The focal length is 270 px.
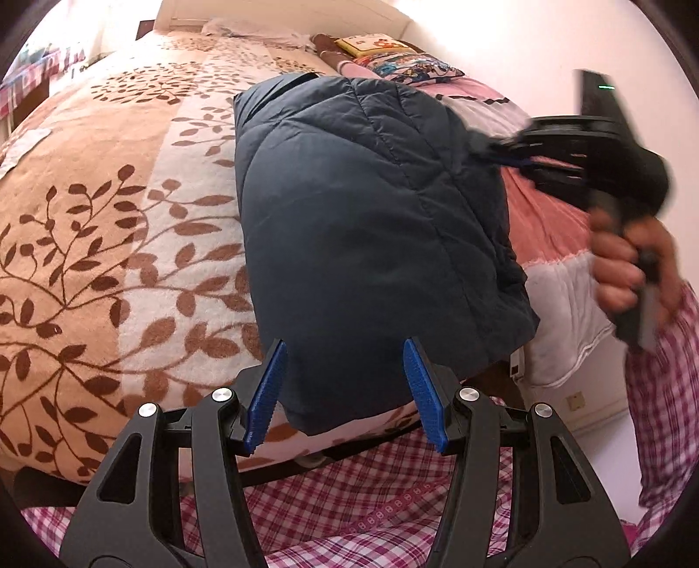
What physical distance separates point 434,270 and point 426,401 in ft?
0.292

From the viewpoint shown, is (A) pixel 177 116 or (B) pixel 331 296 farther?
(A) pixel 177 116

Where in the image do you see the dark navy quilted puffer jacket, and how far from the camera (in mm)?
(371,227), 149 mm

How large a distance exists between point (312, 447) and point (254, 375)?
0.475 ft

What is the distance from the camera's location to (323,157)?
162 mm

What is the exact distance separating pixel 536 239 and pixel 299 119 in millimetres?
531

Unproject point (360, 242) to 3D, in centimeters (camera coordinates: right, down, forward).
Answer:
(0.8, -2.1, 14.8)

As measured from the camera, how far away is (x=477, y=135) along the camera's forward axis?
18.0cm

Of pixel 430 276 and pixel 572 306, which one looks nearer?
pixel 430 276

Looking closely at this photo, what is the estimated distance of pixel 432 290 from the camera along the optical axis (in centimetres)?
15.0

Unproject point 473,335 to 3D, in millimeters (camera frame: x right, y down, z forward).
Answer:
(83, 36, 156)

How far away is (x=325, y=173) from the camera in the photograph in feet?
0.515

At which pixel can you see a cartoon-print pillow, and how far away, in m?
(406, 66), 0.806 m

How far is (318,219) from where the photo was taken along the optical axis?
15.0 cm

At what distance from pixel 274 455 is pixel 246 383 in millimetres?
135

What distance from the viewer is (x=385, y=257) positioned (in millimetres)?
149

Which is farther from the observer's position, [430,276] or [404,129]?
[404,129]

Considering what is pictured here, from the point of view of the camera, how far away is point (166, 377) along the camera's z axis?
13.9 centimetres

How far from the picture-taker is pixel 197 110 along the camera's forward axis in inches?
12.89
